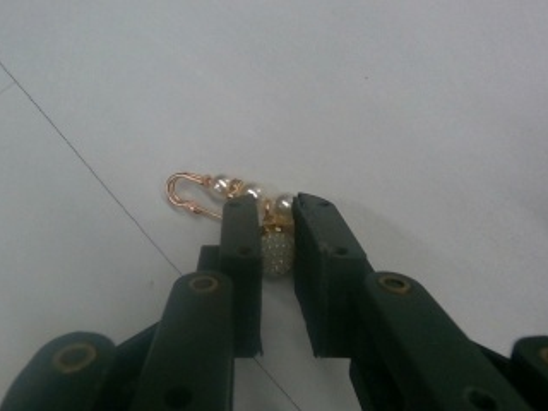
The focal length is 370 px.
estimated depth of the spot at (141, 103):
12.6 cm.
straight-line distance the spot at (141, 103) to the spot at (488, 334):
12.7 cm.
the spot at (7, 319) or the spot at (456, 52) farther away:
The spot at (456, 52).
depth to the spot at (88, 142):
12.2 cm.
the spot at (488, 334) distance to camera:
10.5 cm.
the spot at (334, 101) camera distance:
12.5 cm.
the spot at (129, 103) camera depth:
12.6 cm.
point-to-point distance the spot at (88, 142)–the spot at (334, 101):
8.4 cm.
